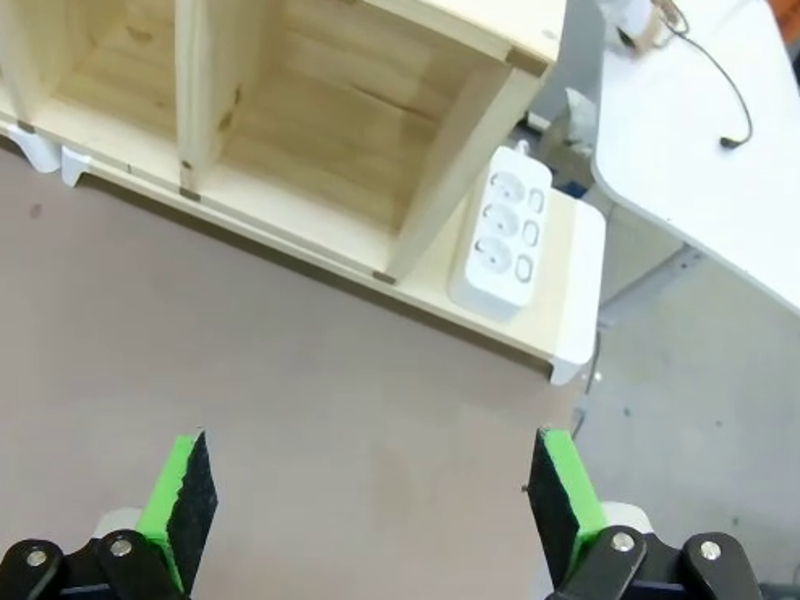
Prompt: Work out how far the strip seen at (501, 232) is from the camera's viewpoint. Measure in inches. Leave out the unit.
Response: 21.2

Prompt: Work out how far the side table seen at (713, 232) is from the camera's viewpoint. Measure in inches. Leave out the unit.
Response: 30.3

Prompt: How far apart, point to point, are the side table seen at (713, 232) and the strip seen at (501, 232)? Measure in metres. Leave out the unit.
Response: 0.464

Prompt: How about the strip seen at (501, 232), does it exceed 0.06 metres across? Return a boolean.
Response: true

